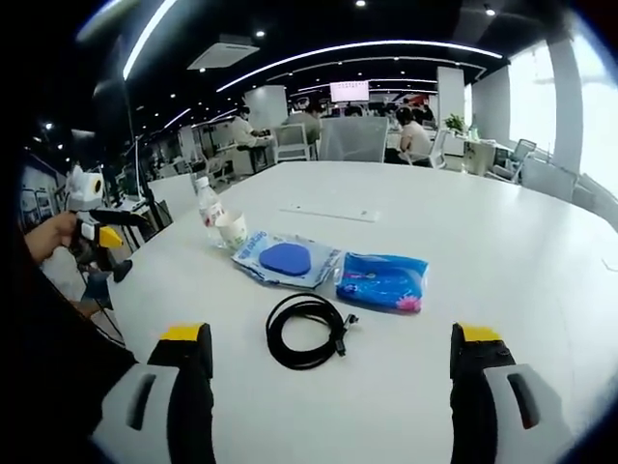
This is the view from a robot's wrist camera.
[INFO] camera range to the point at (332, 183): 0.792 m
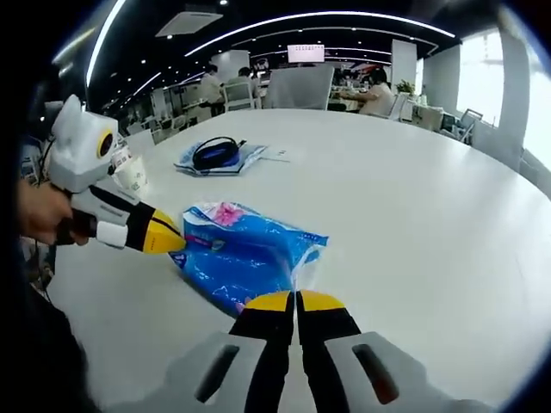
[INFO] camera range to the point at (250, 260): 0.161 m
